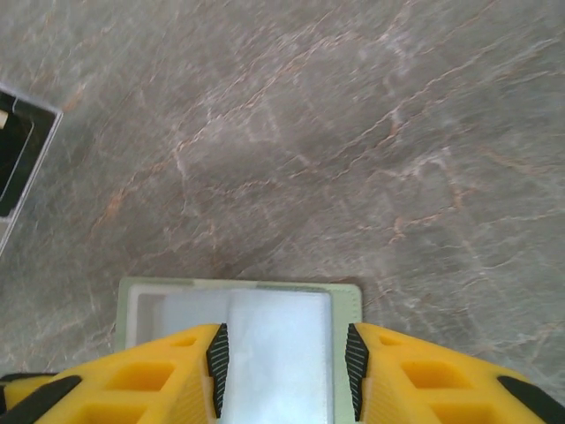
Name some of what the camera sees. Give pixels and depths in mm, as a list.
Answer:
- pale card [281, 318]: 187 mm

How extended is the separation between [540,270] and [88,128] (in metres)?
0.300

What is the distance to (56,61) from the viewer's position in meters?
0.286

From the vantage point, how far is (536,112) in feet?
0.516

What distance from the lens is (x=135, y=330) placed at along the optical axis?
8.62 inches

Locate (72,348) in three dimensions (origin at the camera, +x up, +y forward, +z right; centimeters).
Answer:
(-9.9, 24.3, -15.2)

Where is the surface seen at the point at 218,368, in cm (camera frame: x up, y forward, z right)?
(-3.9, 8.4, -1.6)

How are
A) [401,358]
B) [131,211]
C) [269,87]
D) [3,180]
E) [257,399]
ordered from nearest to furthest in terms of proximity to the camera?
[401,358], [257,399], [269,87], [131,211], [3,180]

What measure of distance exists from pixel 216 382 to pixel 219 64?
199mm

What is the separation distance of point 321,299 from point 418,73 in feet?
0.419

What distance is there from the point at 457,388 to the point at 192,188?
0.188m

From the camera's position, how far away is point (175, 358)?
7.0 cm

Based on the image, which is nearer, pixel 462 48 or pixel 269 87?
pixel 462 48

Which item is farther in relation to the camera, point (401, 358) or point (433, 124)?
point (433, 124)

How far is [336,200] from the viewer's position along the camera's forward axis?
0.611 ft

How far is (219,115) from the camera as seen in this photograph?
0.220 metres

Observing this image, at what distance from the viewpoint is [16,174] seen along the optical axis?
263mm

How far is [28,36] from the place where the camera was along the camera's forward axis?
0.303 meters
